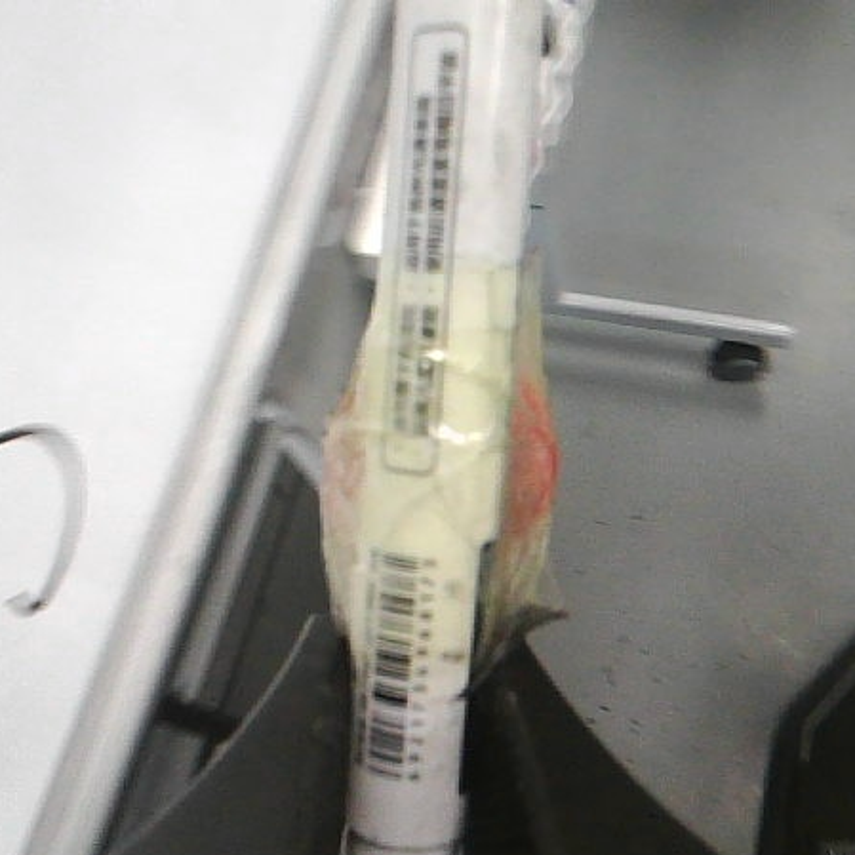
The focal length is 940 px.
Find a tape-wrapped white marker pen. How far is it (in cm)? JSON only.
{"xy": [419, 437], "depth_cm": 9.0}
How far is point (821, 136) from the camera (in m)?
1.296
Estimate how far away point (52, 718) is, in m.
0.272
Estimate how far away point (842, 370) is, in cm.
115.0
